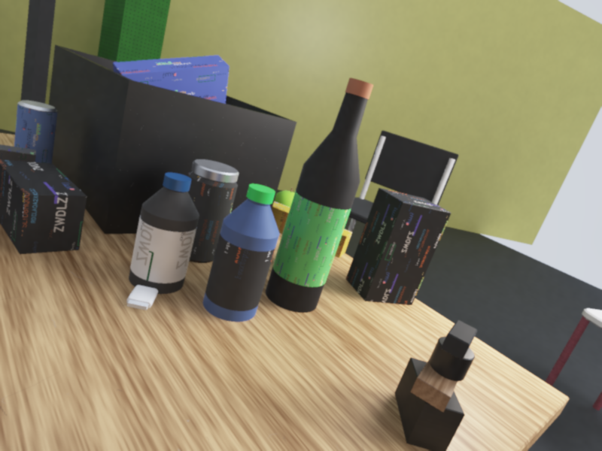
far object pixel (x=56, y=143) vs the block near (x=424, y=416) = pixel (x=56, y=143)
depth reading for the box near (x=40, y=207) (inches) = 18.5
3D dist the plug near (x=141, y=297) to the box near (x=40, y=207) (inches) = 6.4
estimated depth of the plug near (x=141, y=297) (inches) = 17.8
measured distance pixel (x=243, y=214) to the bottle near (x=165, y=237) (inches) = 3.7
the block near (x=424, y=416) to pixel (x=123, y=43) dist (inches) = 111.1
